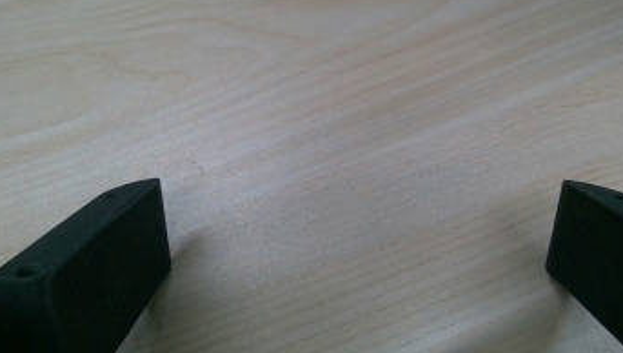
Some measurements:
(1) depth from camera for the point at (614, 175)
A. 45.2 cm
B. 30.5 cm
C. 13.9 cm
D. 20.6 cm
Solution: C. 13.9 cm
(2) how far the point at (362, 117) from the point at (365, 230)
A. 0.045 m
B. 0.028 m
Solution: A. 0.045 m
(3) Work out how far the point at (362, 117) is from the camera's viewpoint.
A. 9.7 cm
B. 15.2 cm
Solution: B. 15.2 cm
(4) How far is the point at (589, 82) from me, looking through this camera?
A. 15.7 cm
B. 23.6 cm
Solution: A. 15.7 cm
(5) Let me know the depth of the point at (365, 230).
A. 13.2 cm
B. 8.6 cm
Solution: A. 13.2 cm
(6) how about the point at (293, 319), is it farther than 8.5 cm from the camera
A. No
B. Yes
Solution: B. Yes
